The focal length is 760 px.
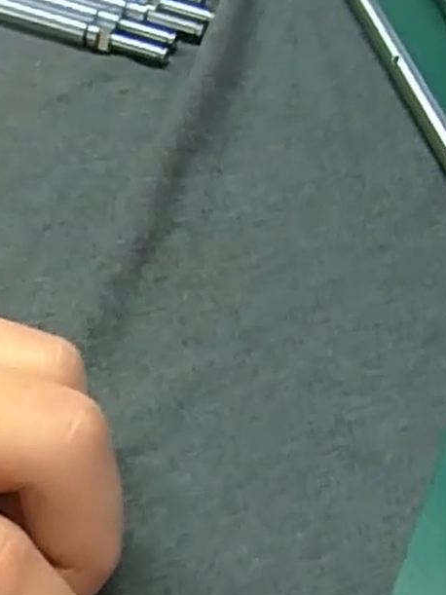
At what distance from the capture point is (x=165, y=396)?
6.97 inches

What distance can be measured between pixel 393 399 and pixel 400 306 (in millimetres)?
26

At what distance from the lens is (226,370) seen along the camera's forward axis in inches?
7.19

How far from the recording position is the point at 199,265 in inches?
7.84

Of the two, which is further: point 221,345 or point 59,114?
point 59,114

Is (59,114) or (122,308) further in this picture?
(59,114)

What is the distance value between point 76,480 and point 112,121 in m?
0.13

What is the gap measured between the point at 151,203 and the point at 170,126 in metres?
0.03

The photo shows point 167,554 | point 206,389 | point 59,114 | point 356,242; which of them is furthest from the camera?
point 59,114

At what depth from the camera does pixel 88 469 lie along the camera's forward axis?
128 mm

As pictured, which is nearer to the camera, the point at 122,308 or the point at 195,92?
the point at 122,308

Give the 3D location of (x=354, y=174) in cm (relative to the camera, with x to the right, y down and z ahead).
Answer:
(3.8, -3.6, 21.7)

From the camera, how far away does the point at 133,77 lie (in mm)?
239

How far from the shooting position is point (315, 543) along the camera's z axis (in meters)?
0.16

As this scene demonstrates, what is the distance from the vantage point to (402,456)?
17.1 centimetres

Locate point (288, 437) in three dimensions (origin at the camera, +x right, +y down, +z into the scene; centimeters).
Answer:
(1.5, 3.2, 17.3)

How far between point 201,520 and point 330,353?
5.0cm

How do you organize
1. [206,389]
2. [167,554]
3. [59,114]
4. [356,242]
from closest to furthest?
[167,554] < [206,389] < [356,242] < [59,114]

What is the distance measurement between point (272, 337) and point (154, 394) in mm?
32

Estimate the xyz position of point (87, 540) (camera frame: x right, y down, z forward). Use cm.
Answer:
(-2.3, 4.1, 13.3)

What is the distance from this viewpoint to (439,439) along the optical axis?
17.3cm

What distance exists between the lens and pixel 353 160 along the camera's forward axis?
0.726 feet
